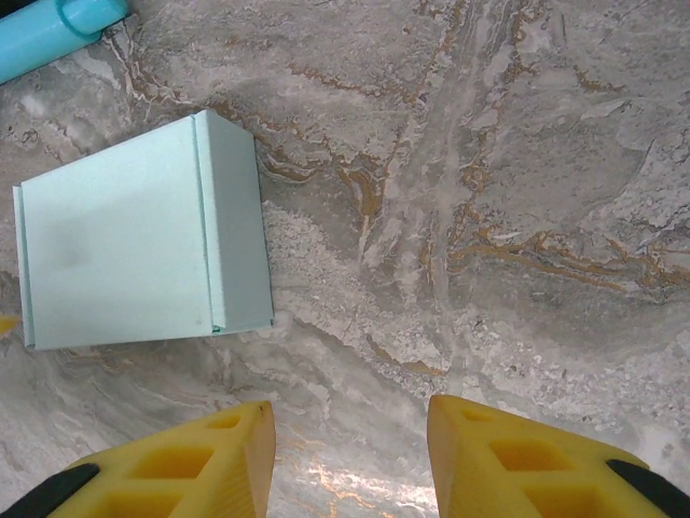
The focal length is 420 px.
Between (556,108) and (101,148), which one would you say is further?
(101,148)

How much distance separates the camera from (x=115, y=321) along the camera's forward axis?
21.4 cm

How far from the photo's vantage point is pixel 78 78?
299 mm

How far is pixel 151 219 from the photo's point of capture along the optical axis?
20.4cm

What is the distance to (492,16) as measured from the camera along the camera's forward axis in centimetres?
17.6

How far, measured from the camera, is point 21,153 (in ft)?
1.082

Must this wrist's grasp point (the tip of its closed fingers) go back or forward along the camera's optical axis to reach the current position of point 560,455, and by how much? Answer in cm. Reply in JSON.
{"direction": "back", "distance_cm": 2.7}

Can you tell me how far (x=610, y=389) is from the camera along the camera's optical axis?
0.156 metres

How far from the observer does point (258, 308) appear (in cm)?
21.0

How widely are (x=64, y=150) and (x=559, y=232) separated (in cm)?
33.0

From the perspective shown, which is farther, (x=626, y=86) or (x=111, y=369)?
(x=111, y=369)

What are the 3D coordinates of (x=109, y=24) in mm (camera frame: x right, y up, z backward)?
(-153, 152, -269)

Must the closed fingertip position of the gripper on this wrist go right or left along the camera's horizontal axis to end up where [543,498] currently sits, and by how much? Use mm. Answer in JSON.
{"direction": "right", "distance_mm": 27}

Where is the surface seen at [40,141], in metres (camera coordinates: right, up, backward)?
(-0.234, 0.090, -0.318)

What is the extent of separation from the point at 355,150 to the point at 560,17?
0.099m

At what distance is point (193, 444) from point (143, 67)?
0.893ft

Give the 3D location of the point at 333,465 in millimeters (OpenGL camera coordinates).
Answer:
(-6, -102, -206)

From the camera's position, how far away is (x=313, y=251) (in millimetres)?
213

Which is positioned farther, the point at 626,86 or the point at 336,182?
the point at 336,182

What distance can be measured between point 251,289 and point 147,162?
0.081 metres

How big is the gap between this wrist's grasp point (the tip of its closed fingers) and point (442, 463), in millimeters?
22

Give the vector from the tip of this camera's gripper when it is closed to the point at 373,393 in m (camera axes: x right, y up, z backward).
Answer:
(0.012, -0.028, -0.104)

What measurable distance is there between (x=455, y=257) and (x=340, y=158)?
74mm

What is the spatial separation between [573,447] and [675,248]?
0.390 feet

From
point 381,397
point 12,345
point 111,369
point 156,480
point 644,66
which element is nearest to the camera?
point 156,480

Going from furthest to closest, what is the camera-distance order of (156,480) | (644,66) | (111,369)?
(111,369) → (644,66) → (156,480)

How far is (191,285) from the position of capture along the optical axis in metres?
0.193
